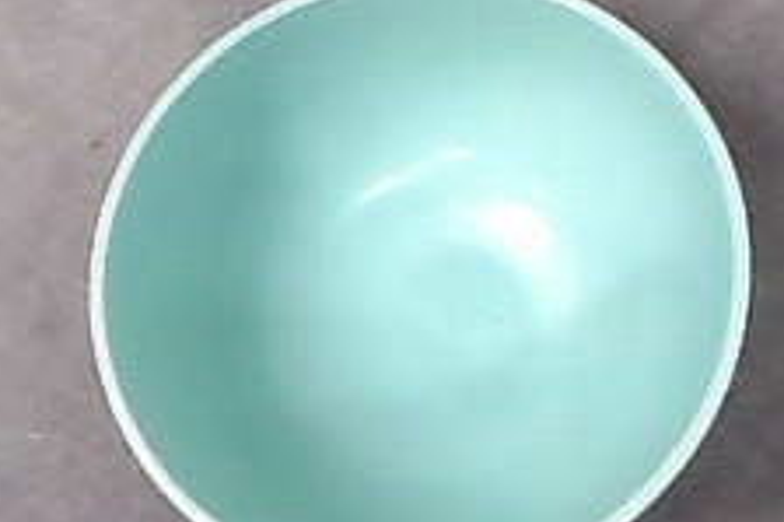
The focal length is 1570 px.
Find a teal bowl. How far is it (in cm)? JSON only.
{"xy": [425, 232], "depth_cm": 33.9}
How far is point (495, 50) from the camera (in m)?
0.311
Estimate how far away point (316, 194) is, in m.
0.339
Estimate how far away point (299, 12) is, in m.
0.312
